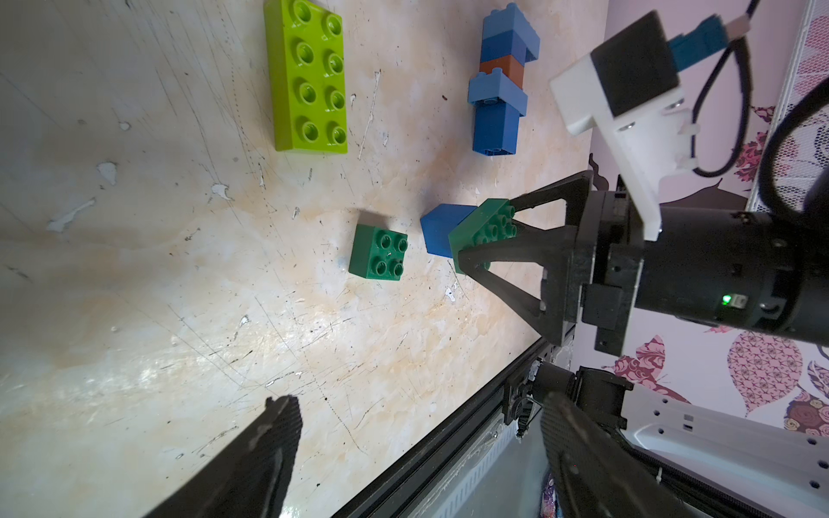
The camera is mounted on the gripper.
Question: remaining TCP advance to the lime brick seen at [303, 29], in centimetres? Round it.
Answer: About 10 centimetres.

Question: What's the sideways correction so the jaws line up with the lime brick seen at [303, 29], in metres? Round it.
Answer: Roughly 0.05 metres left.

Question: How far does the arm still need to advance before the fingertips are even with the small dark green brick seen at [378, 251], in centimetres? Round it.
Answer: Looks like 10 centimetres.

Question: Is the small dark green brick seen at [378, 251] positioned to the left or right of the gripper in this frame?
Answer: Hmm, left.

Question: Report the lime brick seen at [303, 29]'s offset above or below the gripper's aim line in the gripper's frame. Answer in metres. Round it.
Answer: Move 0.11 metres up.

